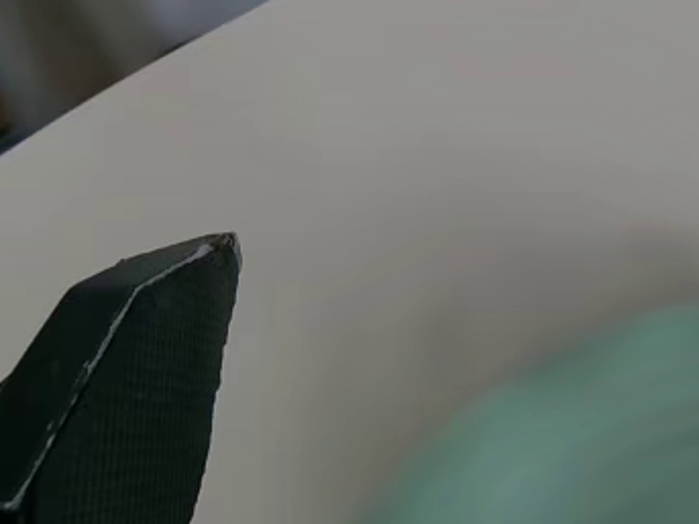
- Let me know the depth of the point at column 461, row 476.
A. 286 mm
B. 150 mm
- B. 150 mm
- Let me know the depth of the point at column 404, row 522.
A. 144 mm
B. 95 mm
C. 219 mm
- A. 144 mm
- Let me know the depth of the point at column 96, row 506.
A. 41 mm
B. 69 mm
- B. 69 mm
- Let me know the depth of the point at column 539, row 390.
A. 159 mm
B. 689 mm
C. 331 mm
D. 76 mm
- A. 159 mm
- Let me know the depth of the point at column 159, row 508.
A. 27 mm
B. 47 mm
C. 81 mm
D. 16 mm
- C. 81 mm
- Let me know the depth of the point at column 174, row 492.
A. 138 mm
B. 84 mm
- B. 84 mm
